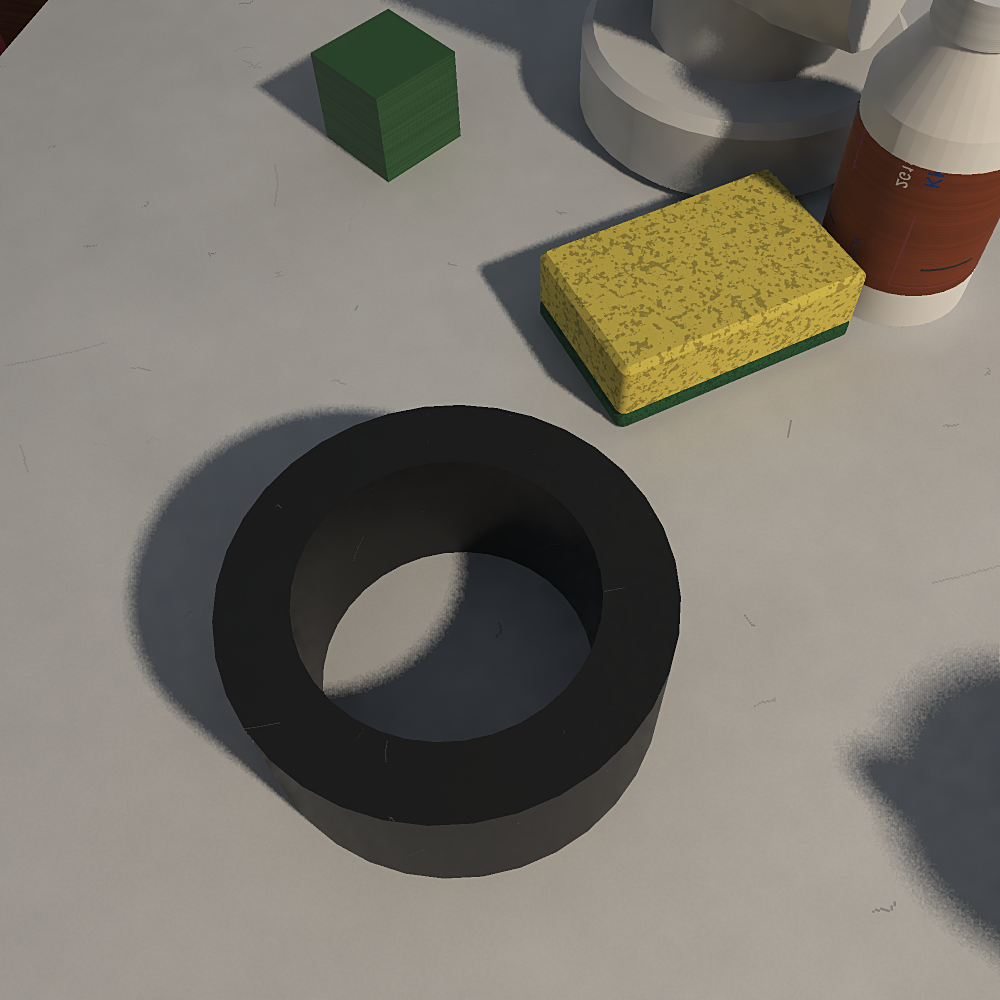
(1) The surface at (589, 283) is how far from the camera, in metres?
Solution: 0.339 m.
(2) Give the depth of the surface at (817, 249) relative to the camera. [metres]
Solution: 0.344 m.
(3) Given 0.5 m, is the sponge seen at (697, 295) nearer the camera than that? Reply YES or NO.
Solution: YES.
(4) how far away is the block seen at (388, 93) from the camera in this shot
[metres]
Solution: 0.380 m.
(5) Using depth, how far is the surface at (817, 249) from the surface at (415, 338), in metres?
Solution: 0.135 m.
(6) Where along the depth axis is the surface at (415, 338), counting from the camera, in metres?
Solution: 0.367 m.
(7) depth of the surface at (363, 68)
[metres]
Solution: 0.386 m.
